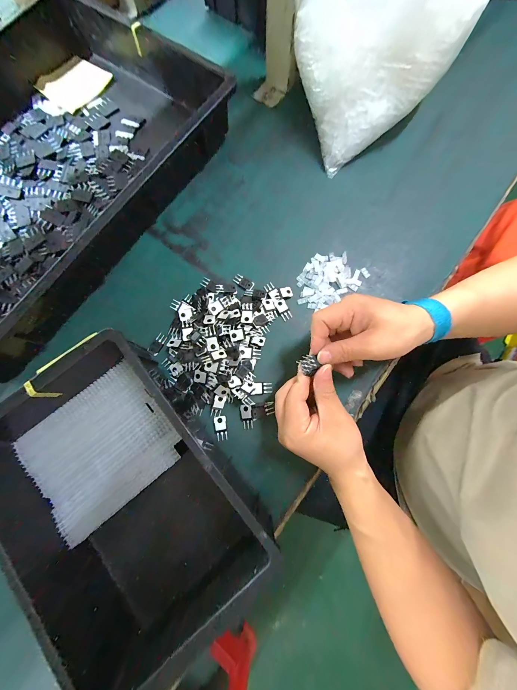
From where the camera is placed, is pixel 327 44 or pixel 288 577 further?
pixel 288 577

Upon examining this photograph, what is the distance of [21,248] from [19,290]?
66mm

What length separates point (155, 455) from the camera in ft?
0.930

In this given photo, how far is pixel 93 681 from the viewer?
0.202 m

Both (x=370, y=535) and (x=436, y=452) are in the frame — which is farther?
(x=436, y=452)

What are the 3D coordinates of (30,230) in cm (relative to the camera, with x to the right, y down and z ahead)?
(-34.8, -17.4, 36.4)

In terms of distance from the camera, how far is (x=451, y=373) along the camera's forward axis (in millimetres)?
393

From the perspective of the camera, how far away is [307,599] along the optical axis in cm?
96.3

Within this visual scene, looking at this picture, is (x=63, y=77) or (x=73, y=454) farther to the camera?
(x=63, y=77)

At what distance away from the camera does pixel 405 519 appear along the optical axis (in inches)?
10.13

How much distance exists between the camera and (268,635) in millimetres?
838

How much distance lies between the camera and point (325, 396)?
249mm

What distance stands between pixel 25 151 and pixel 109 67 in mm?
221

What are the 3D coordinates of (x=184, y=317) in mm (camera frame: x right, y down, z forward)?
(-103, -39, 333)

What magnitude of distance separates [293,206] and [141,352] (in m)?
0.326

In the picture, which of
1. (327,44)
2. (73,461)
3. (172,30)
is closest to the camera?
(73,461)

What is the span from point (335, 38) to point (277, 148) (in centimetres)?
13.6

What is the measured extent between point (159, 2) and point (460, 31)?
623 millimetres

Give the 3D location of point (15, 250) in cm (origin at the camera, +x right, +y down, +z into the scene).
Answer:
(-36.4, -14.1, 35.8)

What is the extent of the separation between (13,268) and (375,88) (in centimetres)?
58.1

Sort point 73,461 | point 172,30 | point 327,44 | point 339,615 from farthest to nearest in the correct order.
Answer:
point 339,615 → point 172,30 → point 327,44 → point 73,461

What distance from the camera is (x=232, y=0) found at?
1.514 feet

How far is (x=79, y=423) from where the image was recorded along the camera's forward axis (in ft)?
0.985
